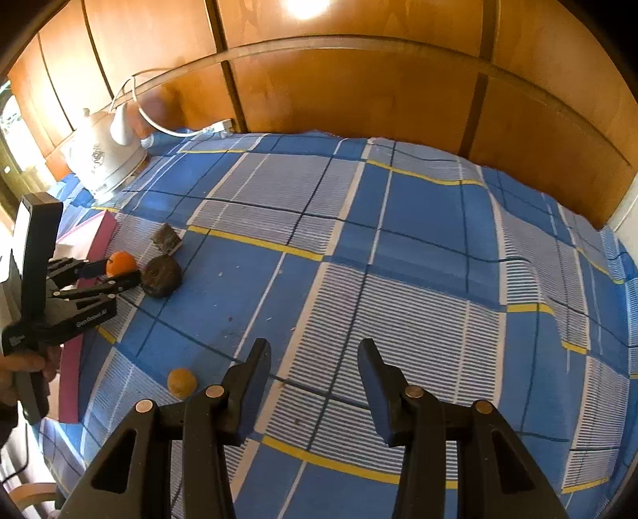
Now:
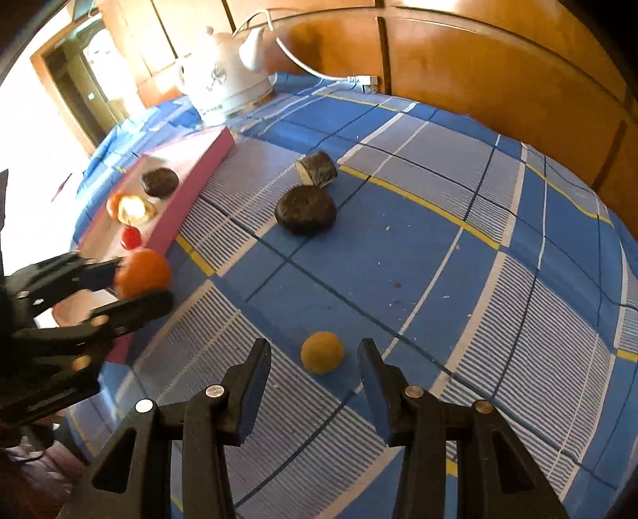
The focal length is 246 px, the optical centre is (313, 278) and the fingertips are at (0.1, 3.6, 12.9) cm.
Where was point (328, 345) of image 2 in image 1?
[183, 377]
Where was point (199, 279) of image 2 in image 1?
[107, 347]
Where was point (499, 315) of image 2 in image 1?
[324, 321]
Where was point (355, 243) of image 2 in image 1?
[198, 294]
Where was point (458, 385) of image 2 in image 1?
[293, 388]
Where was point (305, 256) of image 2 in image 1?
[166, 313]
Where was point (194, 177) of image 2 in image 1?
[90, 262]
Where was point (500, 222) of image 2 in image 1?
[325, 233]
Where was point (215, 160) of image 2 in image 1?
[104, 242]
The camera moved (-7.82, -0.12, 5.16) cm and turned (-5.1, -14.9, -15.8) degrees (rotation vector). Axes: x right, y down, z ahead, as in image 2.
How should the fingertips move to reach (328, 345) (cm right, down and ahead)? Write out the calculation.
In image 1: (183, 377)
Lens distortion: too large to triangulate
Depth ≈ 12.8 cm
Right of the camera = (x − centre x) × depth / focal length = (328 − 313) × 12.8 / 246 = 0.8 cm
Down from the camera = (y − centre y) × depth / focal length = (345 − 278) × 12.8 / 246 = 3.5 cm
From the fingertips = (right, down, depth) − fingertips = (0.8, 3.5, 12.8) − (0.1, 3.6, 12.9) = (0.7, -0.1, -0.1) cm
Between the fingers? yes
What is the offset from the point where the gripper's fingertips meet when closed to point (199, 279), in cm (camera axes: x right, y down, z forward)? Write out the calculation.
In image 1: (107, 347)
Lens distortion: too large to triangulate
Depth ≈ 18.5 cm
Right of the camera ≈ -9.3 cm
Down from the camera ≈ 0.0 cm
From the fingertips = (right, down, depth) − fingertips = (-9.3, 0.0, 18.5) − (0.1, 3.6, 12.9) = (-9.4, -3.6, 5.6) cm
Between the fingers? no
